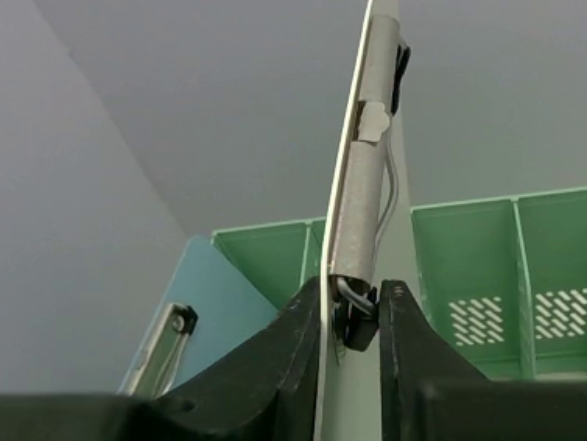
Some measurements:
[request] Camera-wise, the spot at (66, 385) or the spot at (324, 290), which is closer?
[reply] The spot at (324, 290).
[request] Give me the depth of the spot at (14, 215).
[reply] Roughly 46.6 cm.
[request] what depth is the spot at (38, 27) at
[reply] Roughly 50.1 cm.
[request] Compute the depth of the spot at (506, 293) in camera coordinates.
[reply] Roughly 52.6 cm.
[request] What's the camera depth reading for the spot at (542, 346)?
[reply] Roughly 59.3 cm.
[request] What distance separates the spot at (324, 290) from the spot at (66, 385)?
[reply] Roughly 42.9 cm.
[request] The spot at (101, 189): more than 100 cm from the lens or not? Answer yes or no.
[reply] No.
